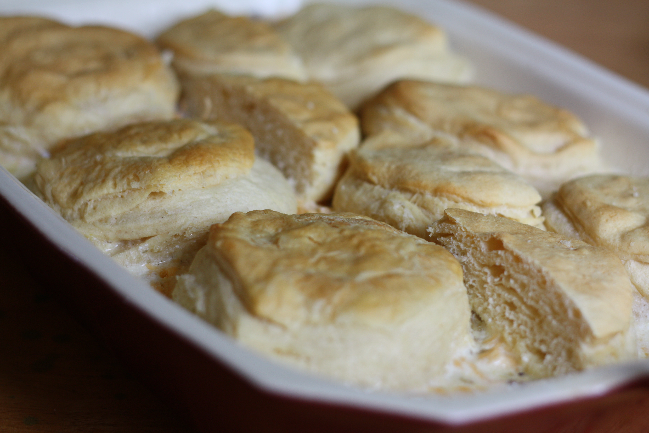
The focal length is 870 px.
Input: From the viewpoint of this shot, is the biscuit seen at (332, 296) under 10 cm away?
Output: No.
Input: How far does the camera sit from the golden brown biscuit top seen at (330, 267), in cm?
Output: 22.3 cm.
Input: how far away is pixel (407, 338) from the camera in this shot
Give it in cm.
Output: 21.7 cm.
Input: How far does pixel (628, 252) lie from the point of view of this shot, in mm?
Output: 262 mm.
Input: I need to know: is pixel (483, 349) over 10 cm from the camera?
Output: Yes.
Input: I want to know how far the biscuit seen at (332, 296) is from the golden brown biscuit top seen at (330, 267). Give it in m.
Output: 0.011 m.
